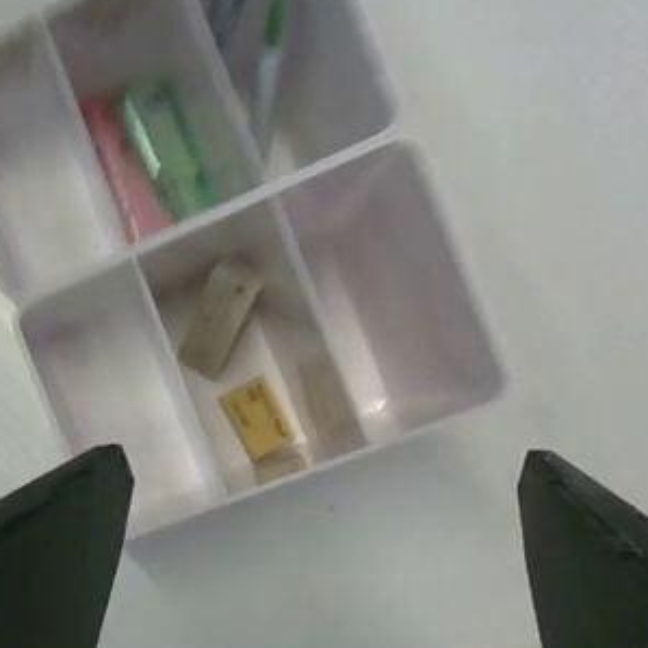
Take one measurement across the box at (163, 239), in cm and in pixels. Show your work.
Real size ≈ 15.0 cm
Opposite edges: (13, 303), (401, 140)
Size in the image = sqrt((401 - 13)^2 + (303 - 140)^2) = 421 px
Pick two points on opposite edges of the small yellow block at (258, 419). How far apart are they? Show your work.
Real size ≈ 3.1 cm
Opposite edges: (241, 388), (274, 449)
Size in the image = sqrt((274 - 241)^2 + (449 - 388)^2) = 69 px
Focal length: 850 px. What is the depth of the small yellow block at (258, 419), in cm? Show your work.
Distance from the camera = focal length * real size / size in the image = 850 * 3.1 / 69 = 38.2 cm
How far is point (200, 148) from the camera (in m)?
0.386
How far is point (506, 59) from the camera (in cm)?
44.9
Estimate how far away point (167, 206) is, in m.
0.384
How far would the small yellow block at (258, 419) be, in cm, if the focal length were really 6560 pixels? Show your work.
Distance from the camera = focal length * real size / size in the image = 6560 * 3.1 / 69 = 294.7 cm
